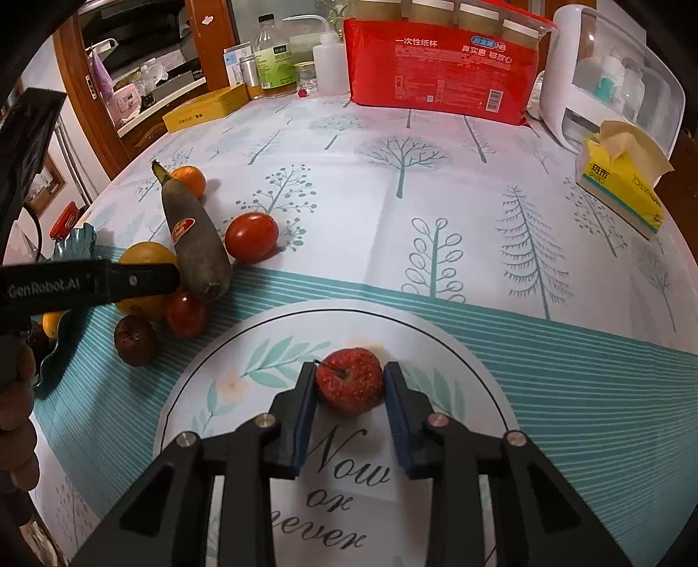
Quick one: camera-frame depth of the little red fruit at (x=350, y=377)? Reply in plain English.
Seen from the camera, the little red fruit at (x=350, y=377) lies at a depth of 10.7 centimetres.
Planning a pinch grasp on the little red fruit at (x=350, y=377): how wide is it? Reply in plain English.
The little red fruit at (x=350, y=377) measures 2.7 centimetres across.
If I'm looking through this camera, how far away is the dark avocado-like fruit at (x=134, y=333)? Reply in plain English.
From the viewpoint of this photo, the dark avocado-like fruit at (x=134, y=333) is 12.1 centimetres away.
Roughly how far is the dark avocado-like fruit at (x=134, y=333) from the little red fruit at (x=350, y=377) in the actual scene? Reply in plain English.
The straight-line distance between the dark avocado-like fruit at (x=134, y=333) and the little red fruit at (x=350, y=377) is 13.1 centimetres.
